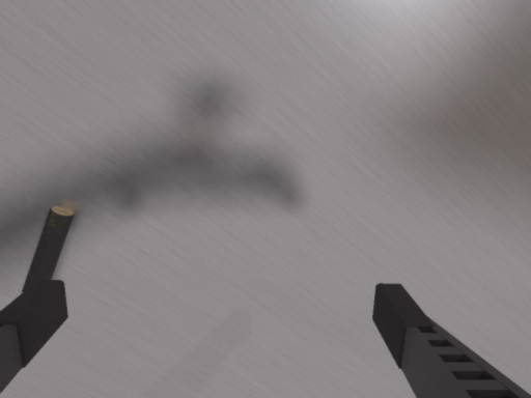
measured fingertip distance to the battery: 9.6 cm
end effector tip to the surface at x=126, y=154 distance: 9.0 cm
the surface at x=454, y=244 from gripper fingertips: 14.9 cm
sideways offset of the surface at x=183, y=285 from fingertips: 2.6 cm to the left
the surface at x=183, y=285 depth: 19.9 cm
